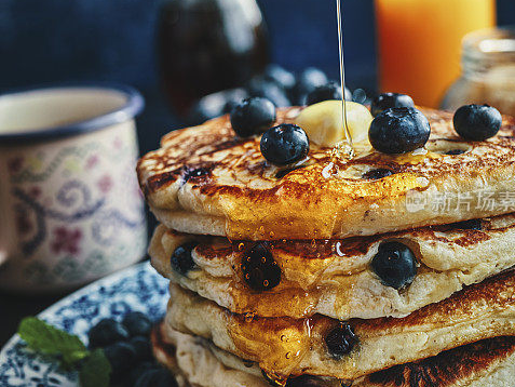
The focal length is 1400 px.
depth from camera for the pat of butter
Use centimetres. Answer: Approximately 39.7cm
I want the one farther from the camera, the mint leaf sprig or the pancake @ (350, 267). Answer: The mint leaf sprig
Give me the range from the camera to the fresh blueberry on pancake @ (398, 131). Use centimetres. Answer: Approximately 37.8cm
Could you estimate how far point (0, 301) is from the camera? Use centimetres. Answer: Approximately 51.9cm
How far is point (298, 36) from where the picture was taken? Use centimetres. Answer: Approximately 88.5cm
